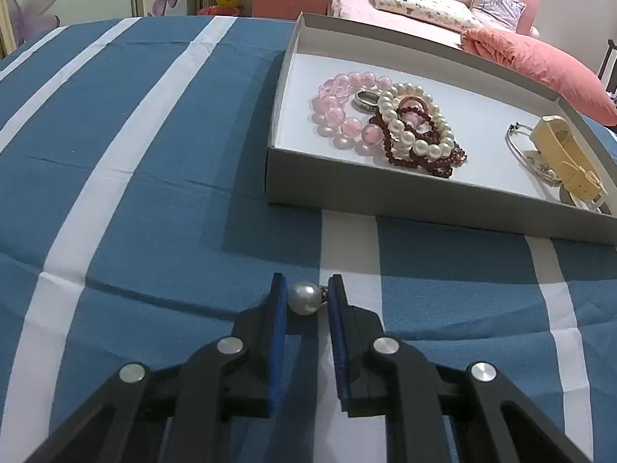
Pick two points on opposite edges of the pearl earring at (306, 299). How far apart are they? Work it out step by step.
True size ≈ 1.3 cm
Edge pixels: (306, 282), (306, 316)
Size in the image = 316 - 282 = 34 px
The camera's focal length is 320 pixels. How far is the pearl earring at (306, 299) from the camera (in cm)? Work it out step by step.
Depth = focal length × true size / size in the image = 320 × 1.3 / 34 = 12.2 cm
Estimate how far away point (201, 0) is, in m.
1.729
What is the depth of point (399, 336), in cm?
12.2
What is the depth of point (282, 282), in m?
0.117
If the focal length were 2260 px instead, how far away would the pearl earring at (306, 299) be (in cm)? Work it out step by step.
Depth = focal length × true size / size in the image = 2260 × 1.3 / 34 = 86.4 cm
